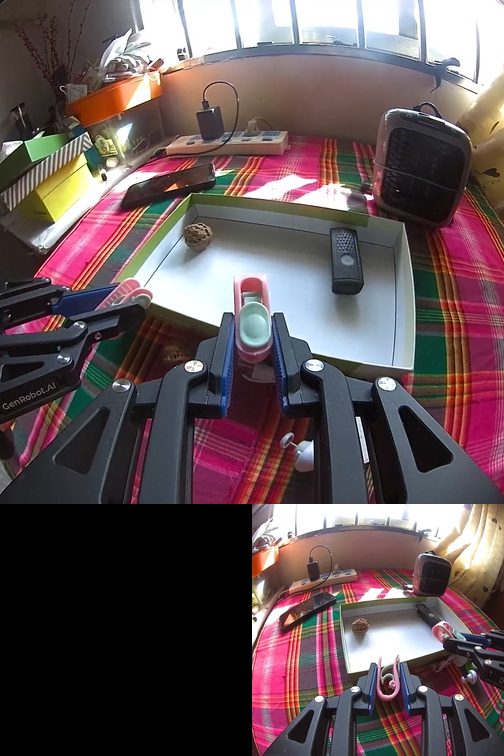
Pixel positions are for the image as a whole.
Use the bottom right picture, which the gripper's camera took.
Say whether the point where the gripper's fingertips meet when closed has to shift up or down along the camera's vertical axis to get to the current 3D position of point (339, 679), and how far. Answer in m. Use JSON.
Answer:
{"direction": "down", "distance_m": 0.030}

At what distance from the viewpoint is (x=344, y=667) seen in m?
0.17

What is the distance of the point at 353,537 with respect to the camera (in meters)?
0.39

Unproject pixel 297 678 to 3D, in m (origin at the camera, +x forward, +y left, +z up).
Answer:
(0.150, 0.132, -0.075)

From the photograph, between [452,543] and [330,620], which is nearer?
[330,620]

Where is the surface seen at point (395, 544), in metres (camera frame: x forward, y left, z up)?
(0.449, -0.069, 0.396)

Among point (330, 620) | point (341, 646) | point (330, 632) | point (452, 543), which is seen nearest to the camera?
point (341, 646)

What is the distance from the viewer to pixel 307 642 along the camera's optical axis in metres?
0.20

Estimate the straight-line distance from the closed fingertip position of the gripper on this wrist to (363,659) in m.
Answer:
0.06

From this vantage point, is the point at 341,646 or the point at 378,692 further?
the point at 341,646

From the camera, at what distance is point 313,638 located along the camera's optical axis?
20.8cm

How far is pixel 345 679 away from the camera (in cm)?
15.9

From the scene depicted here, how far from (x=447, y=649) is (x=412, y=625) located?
0.12m

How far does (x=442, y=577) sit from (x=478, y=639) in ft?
0.83

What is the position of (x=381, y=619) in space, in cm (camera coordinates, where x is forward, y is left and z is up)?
(25.0, -0.7, 2.3)

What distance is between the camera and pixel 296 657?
177 mm

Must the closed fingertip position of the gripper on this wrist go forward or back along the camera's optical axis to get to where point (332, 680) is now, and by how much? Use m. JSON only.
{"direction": "forward", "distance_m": 0.027}

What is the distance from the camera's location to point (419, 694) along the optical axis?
0.226ft

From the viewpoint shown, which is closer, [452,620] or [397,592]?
[452,620]

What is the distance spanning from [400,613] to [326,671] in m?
0.19

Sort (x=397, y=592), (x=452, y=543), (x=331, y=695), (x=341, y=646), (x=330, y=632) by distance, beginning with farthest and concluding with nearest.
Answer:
(x=452, y=543), (x=397, y=592), (x=330, y=632), (x=341, y=646), (x=331, y=695)

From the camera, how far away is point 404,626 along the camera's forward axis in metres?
0.24

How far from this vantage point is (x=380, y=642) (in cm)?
20.7

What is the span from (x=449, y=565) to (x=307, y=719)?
413 mm

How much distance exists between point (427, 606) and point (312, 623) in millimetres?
280

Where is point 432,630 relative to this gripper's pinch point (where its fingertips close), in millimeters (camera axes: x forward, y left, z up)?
(16, -60, 42)

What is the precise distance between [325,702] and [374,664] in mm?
61
